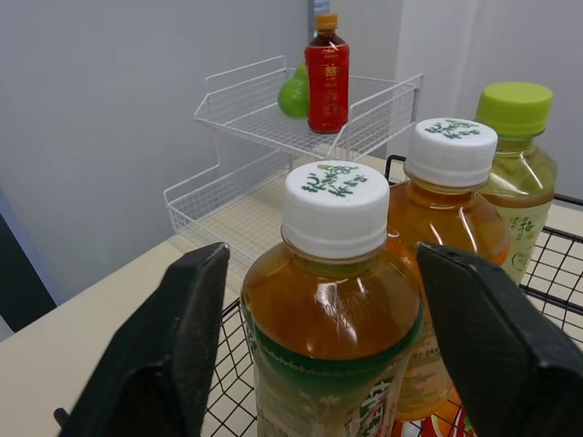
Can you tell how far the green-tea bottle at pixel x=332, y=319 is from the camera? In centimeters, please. 10.2 centimeters
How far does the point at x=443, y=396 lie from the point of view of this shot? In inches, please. 6.9 inches
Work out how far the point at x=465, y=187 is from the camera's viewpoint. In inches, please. 5.0 inches
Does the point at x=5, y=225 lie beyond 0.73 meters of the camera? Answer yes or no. No
